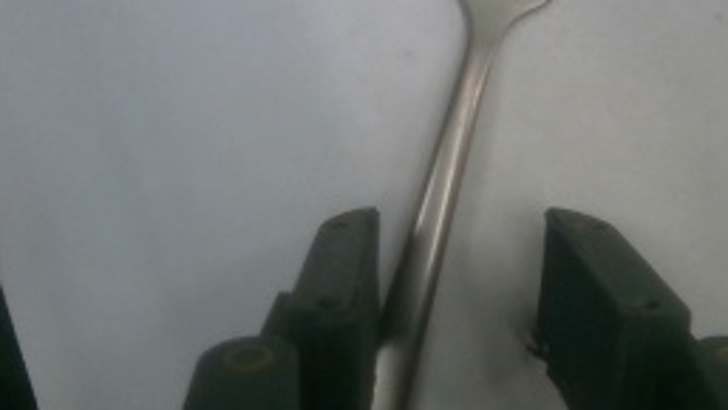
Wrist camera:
### What's the z-distance of the fork from the camera? I need it in centimeters. Roughly is fine. If it isn't there, say "null".
11

### How far is the spot at pixel (x=692, y=173) from where the picture was taken? I need it in centimeters. Roughly is fine.
11

### What is the distance between the camera and the spot at pixel (x=242, y=29)? I need it in centimeters. Roughly is fine.
12

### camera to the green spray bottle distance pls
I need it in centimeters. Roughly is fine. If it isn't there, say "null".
null

